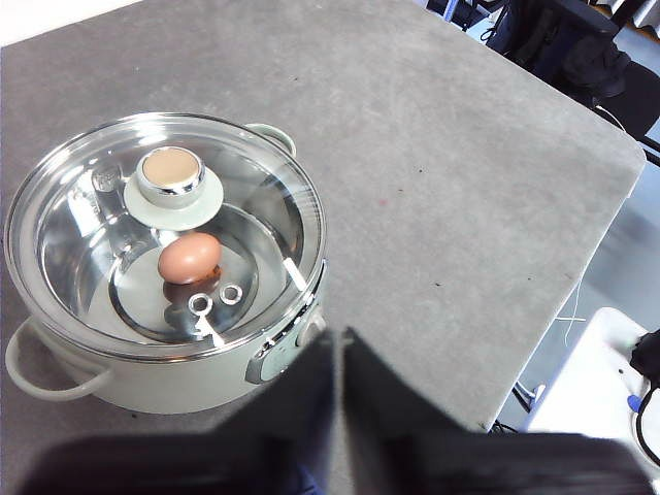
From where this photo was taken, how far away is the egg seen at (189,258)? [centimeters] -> 40.5 centimeters.
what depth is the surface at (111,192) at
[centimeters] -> 42.0 centimeters.
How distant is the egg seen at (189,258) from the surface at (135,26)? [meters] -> 0.511 meters.
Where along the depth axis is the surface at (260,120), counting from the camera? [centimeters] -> 65.6 centimeters.
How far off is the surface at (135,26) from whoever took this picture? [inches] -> 28.6 inches.
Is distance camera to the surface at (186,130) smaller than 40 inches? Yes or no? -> Yes.
